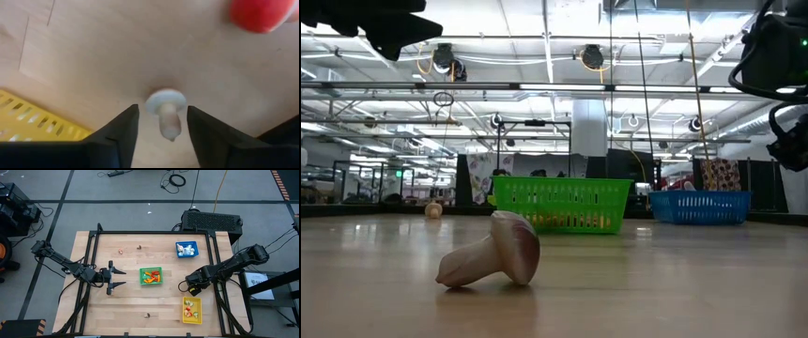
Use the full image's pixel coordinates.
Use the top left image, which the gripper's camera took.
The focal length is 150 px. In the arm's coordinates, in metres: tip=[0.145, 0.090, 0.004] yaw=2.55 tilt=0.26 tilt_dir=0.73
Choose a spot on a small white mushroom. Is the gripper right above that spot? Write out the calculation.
Small white mushroom: at (166, 110)
Spot straight below the gripper: (165, 111)
Gap right in the picture ≈ 0.000 m
Gap up in the picture ≈ 0.005 m
Picture right, in the arm's axes = (cos(yaw), sin(yaw)) = (cos(2.55), sin(2.55)) = (-0.830, 0.558)
Picture up, in the arm's axes = (-sin(yaw), cos(yaw)) = (-0.558, -0.830)
Move = gap right * picture right + gap up * picture up = 0.000 * (-0.830, 0.558) + 0.005 * (-0.558, -0.830) = (-0.003, -0.004) m
Goal = tip + move = (0.145, 0.090) + (-0.003, -0.004) = (0.142, 0.086) m
Distance to move = sqrt((-0.003)^2 + (-0.004)^2) = 0.005 m
Lined up (within 0.02 m)? 0.005 < 0.02, so yes
